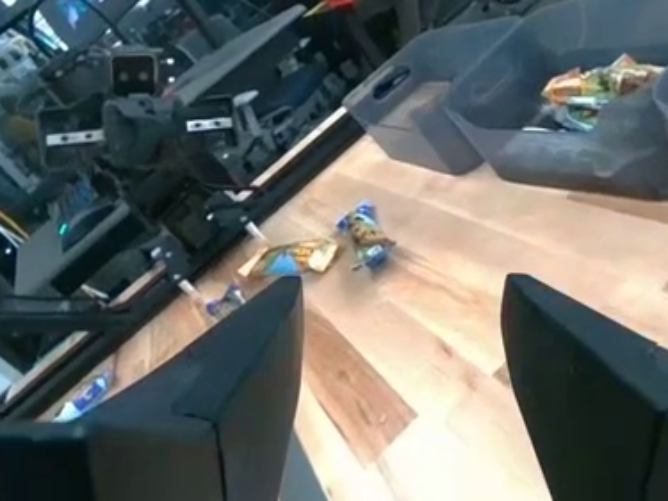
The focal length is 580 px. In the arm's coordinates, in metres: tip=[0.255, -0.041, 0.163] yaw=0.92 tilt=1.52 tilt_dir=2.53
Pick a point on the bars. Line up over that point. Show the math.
Bars: at (366, 232)
Where the gripper would land: below the image
Gap right in the image ≈ -0.103 m
Gap up in the image ≈ 0.363 m
Image right, in the arm's axes = (cos(yaw), sin(yaw)) = (cos(0.92), sin(0.92)) = (0.606, 0.796)
Image up, in the arm's axes = (-sin(yaw), cos(yaw)) = (-0.796, 0.606)
Move = gap right · image right + gap up · image up = -0.103 · (0.606, 0.796) + 0.363 · (-0.796, 0.606) = (-0.351, 0.138) m
New position = tip + move = (0.255, -0.041) + (-0.351, 0.138) = (-0.096, 0.097) m
Length of the move = √((-0.351)² + 0.138²) = 0.377 m
Lined up to begin with (within 0.02 m)? 0.377 ≥ 0.02, so no
